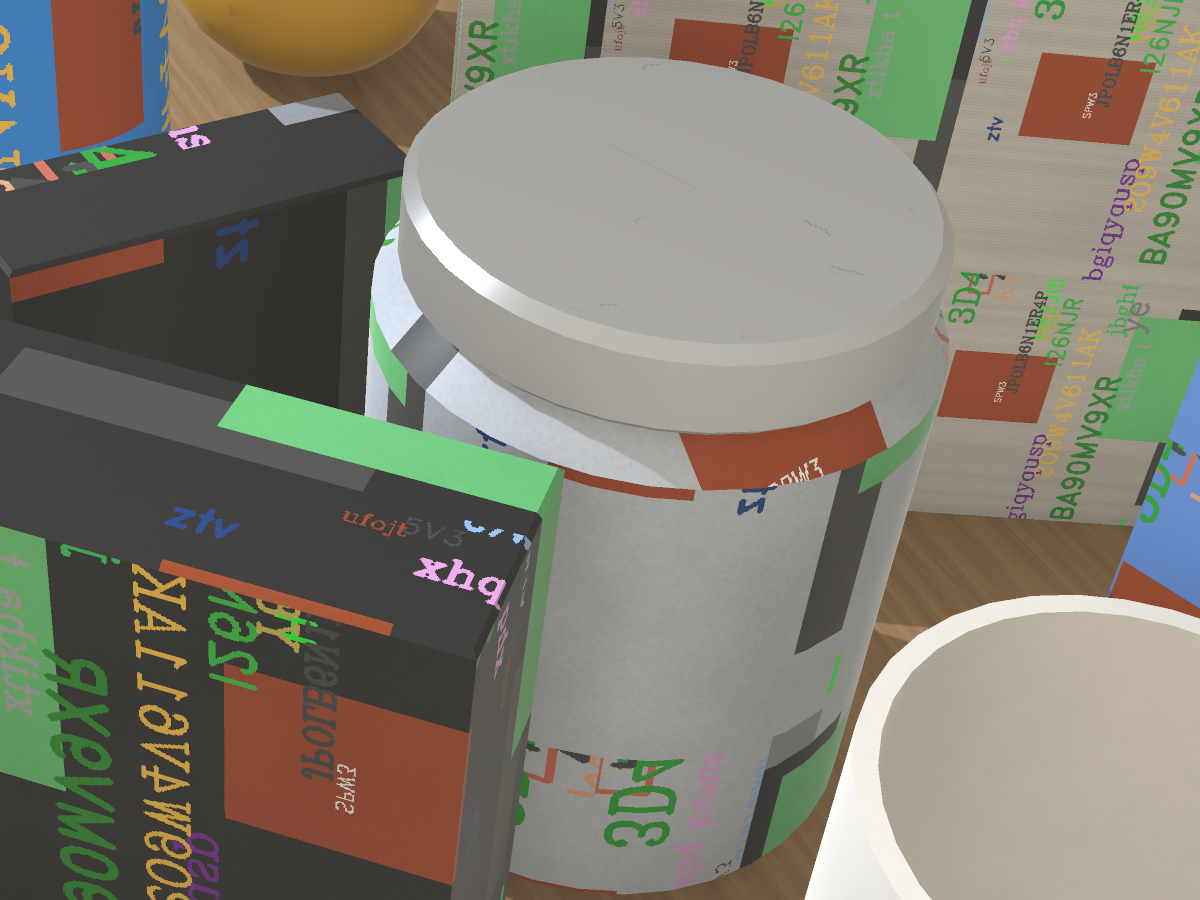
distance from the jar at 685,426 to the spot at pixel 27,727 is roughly 95mm
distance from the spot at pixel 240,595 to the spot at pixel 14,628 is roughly 35mm
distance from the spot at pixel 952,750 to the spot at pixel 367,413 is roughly 101mm
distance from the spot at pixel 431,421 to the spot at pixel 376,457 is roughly 19mm
